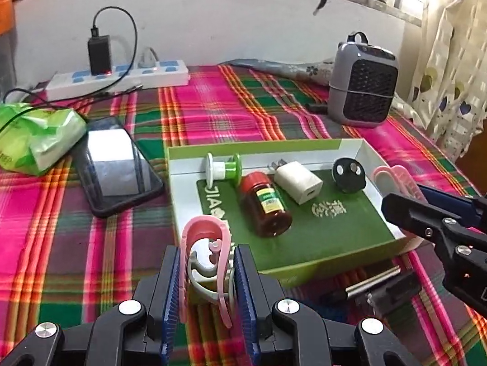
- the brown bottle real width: 0.032 meters.
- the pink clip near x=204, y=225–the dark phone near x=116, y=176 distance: 0.173 meters.
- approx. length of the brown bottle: 0.061 meters.
